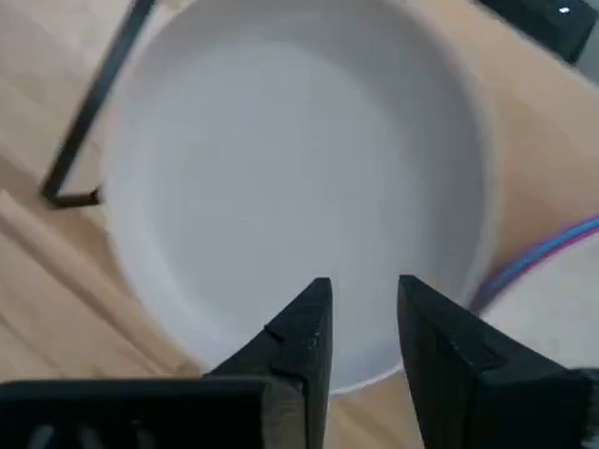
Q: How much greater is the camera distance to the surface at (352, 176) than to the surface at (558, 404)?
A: approx. 0.162 m
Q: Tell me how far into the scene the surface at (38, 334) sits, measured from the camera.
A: approx. 0.484 m
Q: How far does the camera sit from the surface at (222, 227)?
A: approx. 0.230 m
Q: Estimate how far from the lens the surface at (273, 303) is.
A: approx. 0.227 m
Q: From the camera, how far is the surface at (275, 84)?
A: approx. 0.209 m
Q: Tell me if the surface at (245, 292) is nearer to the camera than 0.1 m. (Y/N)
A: N
